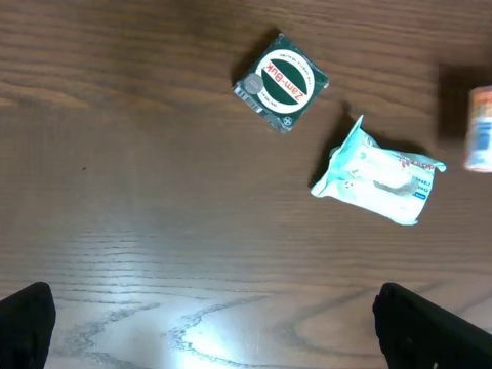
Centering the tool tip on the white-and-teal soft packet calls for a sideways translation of 155mm right.
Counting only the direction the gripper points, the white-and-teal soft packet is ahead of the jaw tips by 208mm.
